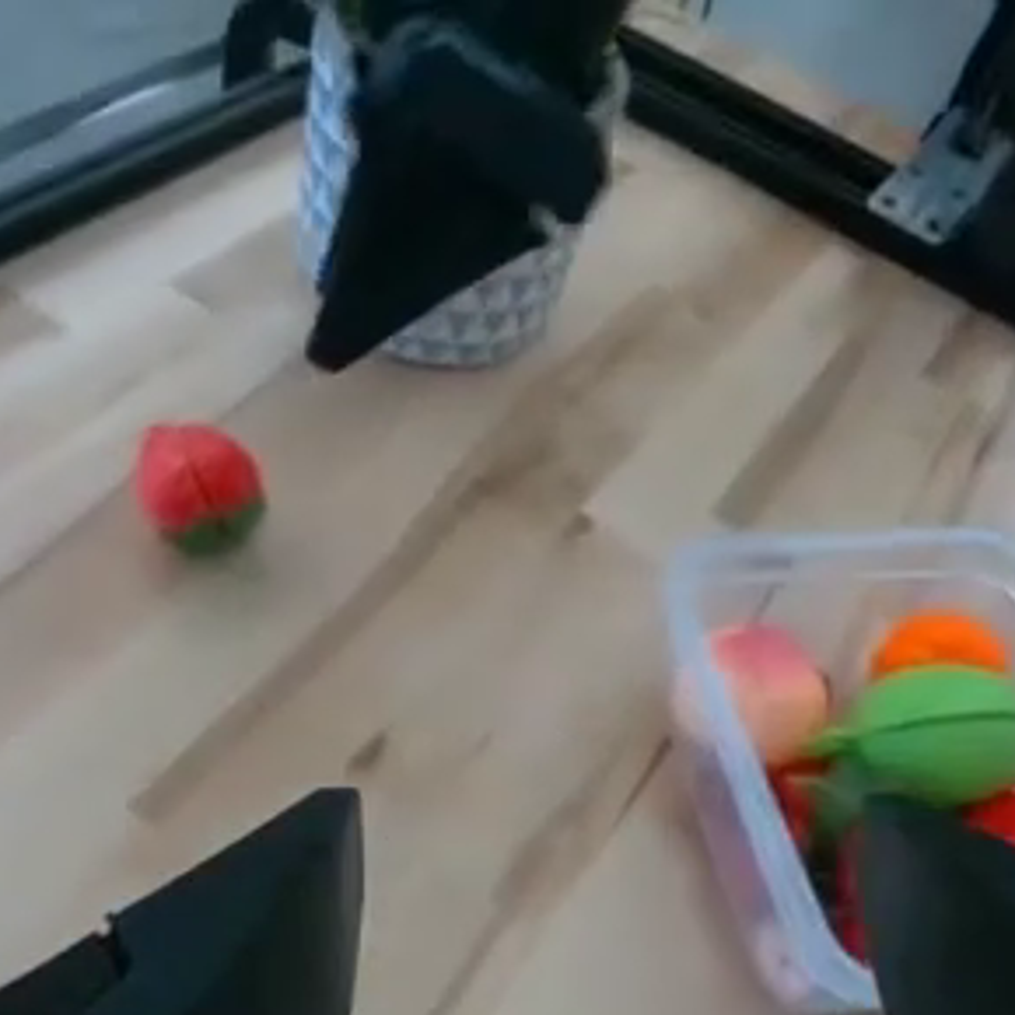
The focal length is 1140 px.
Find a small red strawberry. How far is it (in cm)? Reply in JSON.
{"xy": [201, 495], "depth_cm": 40.2}
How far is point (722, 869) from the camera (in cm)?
38.4
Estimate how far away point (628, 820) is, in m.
0.41
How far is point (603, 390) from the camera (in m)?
0.55
